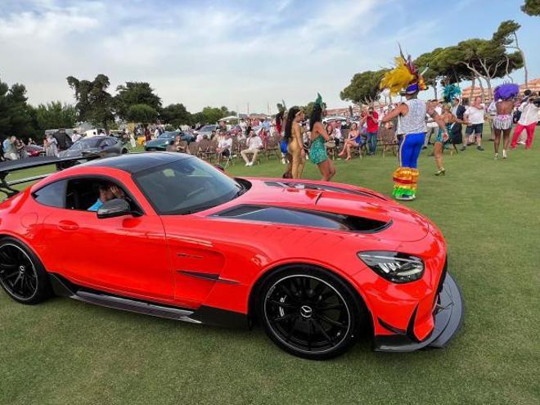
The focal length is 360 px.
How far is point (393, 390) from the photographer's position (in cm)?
224

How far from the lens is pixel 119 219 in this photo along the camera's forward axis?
283cm

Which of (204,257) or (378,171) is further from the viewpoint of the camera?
(378,171)

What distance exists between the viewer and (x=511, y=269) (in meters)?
3.74

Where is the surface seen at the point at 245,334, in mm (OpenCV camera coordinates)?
(-208, 1048, 2819)

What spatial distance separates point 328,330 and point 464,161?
9505 mm

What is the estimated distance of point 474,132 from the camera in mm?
13167

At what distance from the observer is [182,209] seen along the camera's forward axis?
283cm

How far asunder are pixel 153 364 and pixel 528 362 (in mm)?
2491

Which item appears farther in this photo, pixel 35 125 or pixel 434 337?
pixel 35 125

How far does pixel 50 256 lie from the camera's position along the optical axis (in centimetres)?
315

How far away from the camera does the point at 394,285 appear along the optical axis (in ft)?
7.39

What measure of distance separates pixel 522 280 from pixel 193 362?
10.0 feet

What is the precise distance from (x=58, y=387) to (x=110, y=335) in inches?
23.1

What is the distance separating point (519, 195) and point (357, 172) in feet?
13.3

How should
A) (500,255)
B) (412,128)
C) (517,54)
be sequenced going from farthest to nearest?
(517,54) → (412,128) → (500,255)

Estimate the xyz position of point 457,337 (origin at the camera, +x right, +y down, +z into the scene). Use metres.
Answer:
(1.34, 0.98, 2.71)

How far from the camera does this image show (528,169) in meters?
8.72

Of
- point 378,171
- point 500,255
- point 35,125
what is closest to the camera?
point 500,255

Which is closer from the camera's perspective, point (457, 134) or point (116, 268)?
point (116, 268)

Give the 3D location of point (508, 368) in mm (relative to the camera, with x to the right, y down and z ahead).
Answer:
(1484, 1045, 2394)

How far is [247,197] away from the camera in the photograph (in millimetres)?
3153

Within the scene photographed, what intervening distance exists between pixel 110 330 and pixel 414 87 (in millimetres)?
6017
